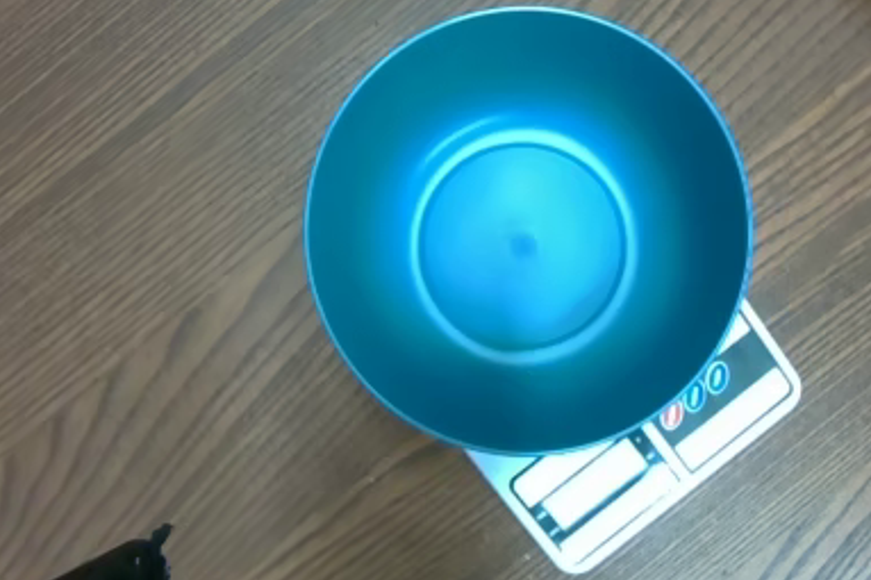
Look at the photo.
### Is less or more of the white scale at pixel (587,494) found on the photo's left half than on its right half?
less

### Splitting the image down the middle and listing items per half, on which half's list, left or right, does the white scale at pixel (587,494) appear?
right

